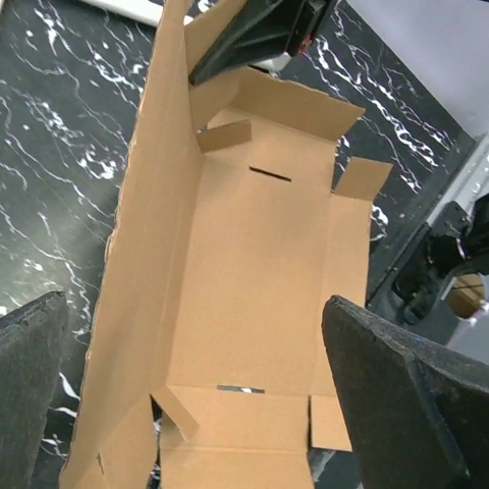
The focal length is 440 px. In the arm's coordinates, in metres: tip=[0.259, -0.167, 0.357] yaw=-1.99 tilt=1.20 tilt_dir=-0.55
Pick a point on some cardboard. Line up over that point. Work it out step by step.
Cardboard: pixel (236, 247)
Spot straight below the gripper: (88, 357)
Offset right in the picture ≈ 0.161 m
Offset up in the picture ≈ 0.132 m
Picture right, in the arm's axes = (cos(yaw), sin(yaw)) = (cos(-1.99), sin(-1.99)) = (-0.407, -0.913)
Picture up, in the arm's axes = (-sin(yaw), cos(yaw)) = (0.913, -0.407)
Move = offset right × picture right + offset up × picture up = 0.161 × (-0.407, -0.913) + 0.132 × (0.913, -0.407) = (0.055, -0.201) m
Target = tip + move = (0.259, -0.167) + (0.055, -0.201) = (0.314, -0.368) m
Distance to move = √(0.055² + (-0.201)²) = 0.208 m
Lined up before the move (within 0.02 m)? 0.208 ≥ 0.02, so no
